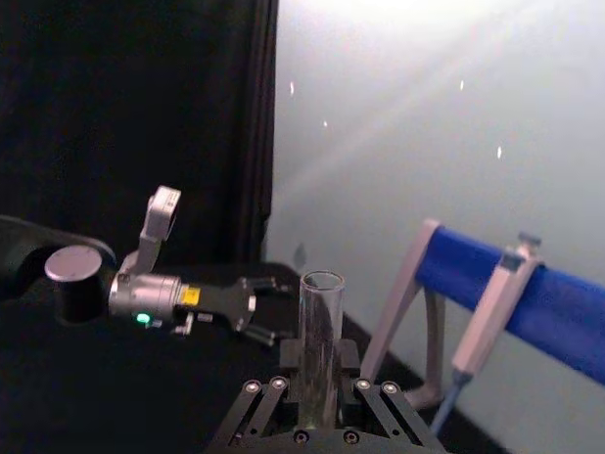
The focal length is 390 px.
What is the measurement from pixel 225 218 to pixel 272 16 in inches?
22.70

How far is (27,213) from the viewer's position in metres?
0.914

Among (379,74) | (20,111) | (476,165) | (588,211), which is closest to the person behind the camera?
(588,211)

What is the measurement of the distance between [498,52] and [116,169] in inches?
34.01

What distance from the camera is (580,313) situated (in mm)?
308

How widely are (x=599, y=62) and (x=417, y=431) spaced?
448mm

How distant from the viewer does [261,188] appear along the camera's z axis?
1.122 metres

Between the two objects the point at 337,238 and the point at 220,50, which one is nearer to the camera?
the point at 337,238

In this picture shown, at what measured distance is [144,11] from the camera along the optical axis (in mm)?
924

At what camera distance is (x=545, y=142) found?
44.0 cm

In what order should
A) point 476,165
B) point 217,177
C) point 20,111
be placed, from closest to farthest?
point 476,165 → point 20,111 → point 217,177

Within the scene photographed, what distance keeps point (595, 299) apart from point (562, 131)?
0.693ft

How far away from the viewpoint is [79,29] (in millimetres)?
879

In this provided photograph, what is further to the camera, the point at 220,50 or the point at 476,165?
the point at 220,50

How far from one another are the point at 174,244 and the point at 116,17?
57.5cm

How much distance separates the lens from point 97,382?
51.6cm

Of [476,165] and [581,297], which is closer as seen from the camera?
[581,297]

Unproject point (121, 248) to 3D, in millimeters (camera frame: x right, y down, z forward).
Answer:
(-476, 56, 1010)

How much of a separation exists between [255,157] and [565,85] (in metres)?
0.796

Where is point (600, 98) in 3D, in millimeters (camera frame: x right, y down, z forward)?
(303, -131, 391)

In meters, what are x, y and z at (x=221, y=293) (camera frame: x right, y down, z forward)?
(-0.104, 0.085, 0.496)

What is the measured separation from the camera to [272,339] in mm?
464

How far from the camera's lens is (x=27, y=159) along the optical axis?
89.2cm
